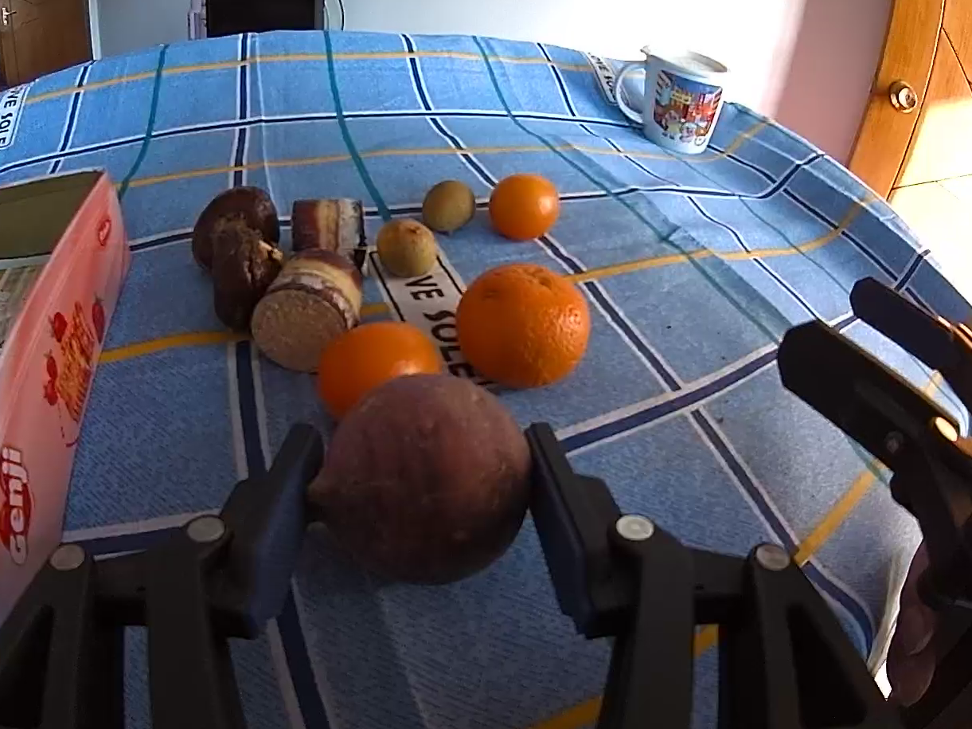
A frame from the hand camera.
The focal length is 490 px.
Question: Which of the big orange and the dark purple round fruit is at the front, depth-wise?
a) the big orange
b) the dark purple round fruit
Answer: b)

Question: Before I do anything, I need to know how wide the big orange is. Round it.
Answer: 5 cm.

